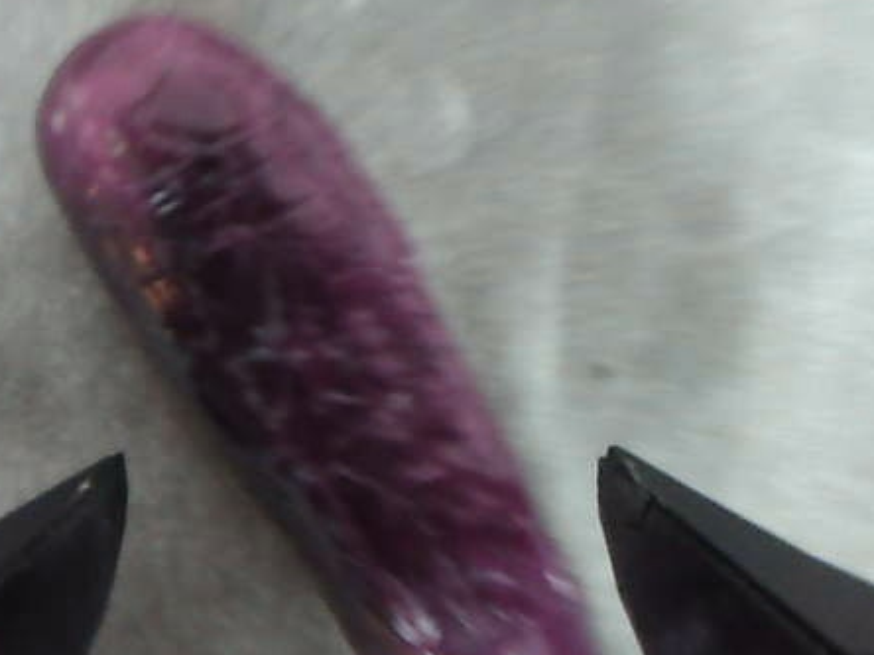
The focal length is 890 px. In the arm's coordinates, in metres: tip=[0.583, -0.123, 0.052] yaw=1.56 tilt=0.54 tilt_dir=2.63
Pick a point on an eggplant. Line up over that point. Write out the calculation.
Eggplant: pixel (312, 398)
Spot straight below the gripper: (364, 481)
Error right in the picture ≈ -0.008 m
Error up in the picture ≈ 0.012 m
Picture right, in the arm's axes = (cos(yaw), sin(yaw)) = (cos(1.56), sin(1.56)) = (0.011, 1.000)
Picture up, in the arm's axes = (-sin(yaw), cos(yaw)) = (-1.000, 0.011)
Move = error right × picture right + error up × picture up = -0.008 × (0.011, 1.000) + 0.012 × (-1.000, 0.011) = (-0.012, -0.008) m
Target = tip + move = (0.583, -0.123) + (-0.012, -0.008) = (0.571, -0.131) m
Distance to move = √((-0.012)² + (-0.008)²) = 0.014 m
Already lined up (within 0.02 m)? 0.014 < 0.02, so yes
